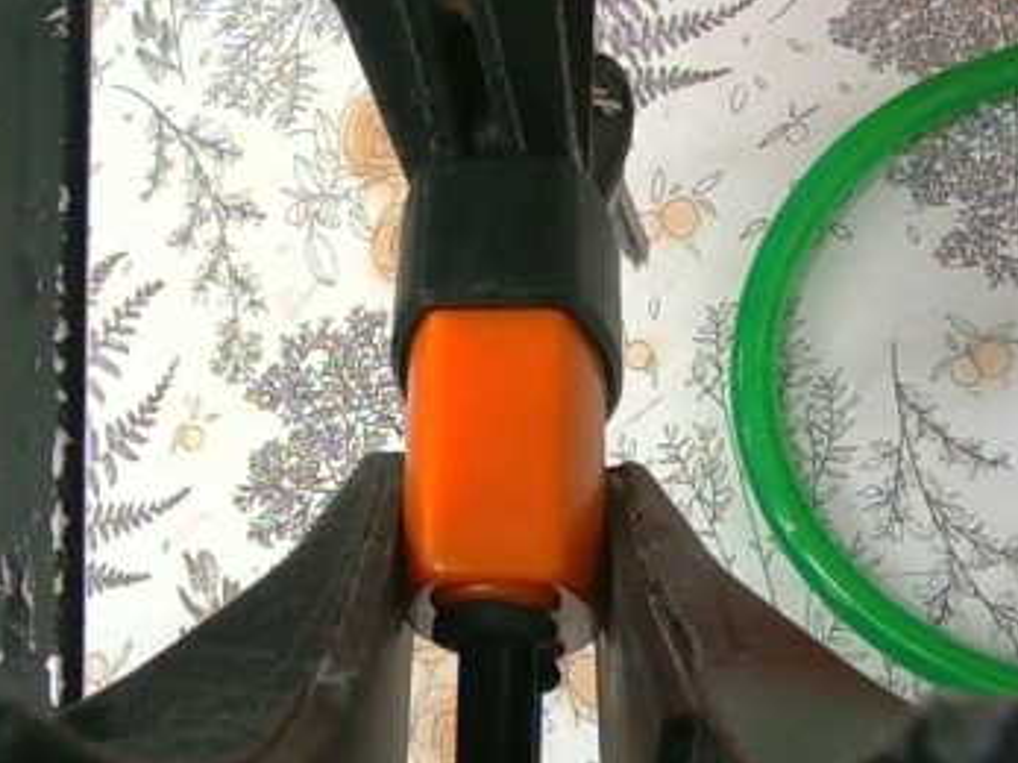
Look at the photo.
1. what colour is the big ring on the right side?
the ring is green.
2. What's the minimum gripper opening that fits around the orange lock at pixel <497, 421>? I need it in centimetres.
1.8 centimetres.
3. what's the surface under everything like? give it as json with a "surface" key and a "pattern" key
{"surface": "white covering", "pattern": "printed flowers, ferns and leafy sprigs"}
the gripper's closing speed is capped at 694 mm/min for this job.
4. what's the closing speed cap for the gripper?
694 mm/min
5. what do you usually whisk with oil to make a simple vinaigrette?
vinegar or lemon juice
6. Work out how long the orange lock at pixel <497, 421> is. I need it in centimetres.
2.7 centimetres.
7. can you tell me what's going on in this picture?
a gripper's dark jaws are closed around a bright object with black parts at both ends, above a patterned surface with a round ring off to the right.
